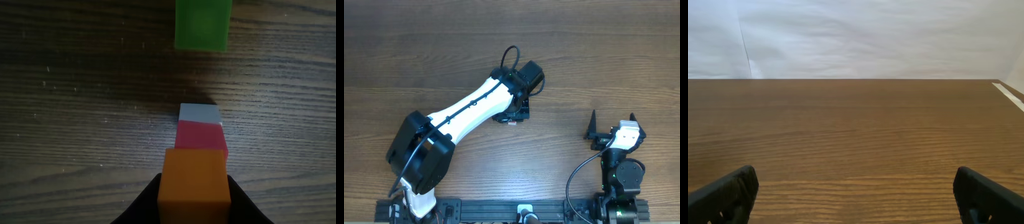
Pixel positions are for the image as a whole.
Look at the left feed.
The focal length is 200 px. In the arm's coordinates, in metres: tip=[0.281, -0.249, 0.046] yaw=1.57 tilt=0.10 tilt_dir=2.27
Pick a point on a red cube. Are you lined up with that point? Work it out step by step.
Red cube: pixel (202, 138)
Going straight down, the gripper lands at: (190, 130)
Offset right in the picture ≈ 0.006 m
Offset up in the picture ≈ 0.016 m, ignoring height (the point only appears below the landing spot because of the viewpoint)
Picture right, in the arm's axes = (cos(yaw), sin(yaw)) = (cos(1.57), sin(1.57)) = (0.001, 1.000)
Picture up, in the arm's axes = (-sin(yaw), cos(yaw)) = (-1.000, 0.001)
Move = offset right × picture right + offset up × picture up = 0.006 × (0.001, 1.000) + 0.016 × (-1.000, 0.001) = (-0.016, 0.006) m
Goal = tip + move = (0.281, -0.249) + (-0.016, 0.006) = (0.265, -0.243) m
Length of the move = √((-0.016)² + 0.006²) = 0.017 m
Lined up (within 0.02 m)? 0.017 < 0.02, so yes
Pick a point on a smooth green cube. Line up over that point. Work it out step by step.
Smooth green cube: pixel (202, 25)
Going straight down, the gripper lands at: (190, 130)
Offset right in the picture ≈ 0.007 m
Offset up in the picture ≈ 0.071 m
Picture right, in the arm's axes = (cos(yaw), sin(yaw)) = (cos(1.57), sin(1.57)) = (0.001, 1.000)
Picture up, in the arm's axes = (-sin(yaw), cos(yaw)) = (-1.000, 0.001)
Move = offset right × picture right + offset up × picture up = 0.007 × (0.001, 1.000) + 0.071 × (-1.000, 0.001) = (-0.071, 0.007) m
Goal = tip + move = (0.281, -0.249) + (-0.071, 0.007) = (0.210, -0.242) m
Length of the move = √((-0.071)² + 0.007²) = 0.071 m
Already lined up (within 0.02 m)? 0.071 ≥ 0.02, so no
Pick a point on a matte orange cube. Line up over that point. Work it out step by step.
Matte orange cube: pixel (194, 182)
Going straight down, the gripper lands at: (190, 130)
Offset right in the picture ≈ 0.002 m
Offset up in the picture ≈ 0.016 m, ignoring height (the point only appears below the landing spot because of the viewpoint)
Picture right, in the arm's axes = (cos(yaw), sin(yaw)) = (cos(1.57), sin(1.57)) = (0.001, 1.000)
Picture up, in the arm's axes = (-sin(yaw), cos(yaw)) = (-1.000, 0.001)
Move = offset right × picture right + offset up × picture up = 0.002 × (0.001, 1.000) + 0.016 × (-1.000, 0.001) = (-0.016, 0.002) m
Goal = tip + move = (0.281, -0.249) + (-0.016, 0.002) = (0.265, -0.247) m
Length of the move = √((-0.016)² + 0.002²) = 0.016 m
Already lined up (within 0.02 m)? 0.016 < 0.02, so yes
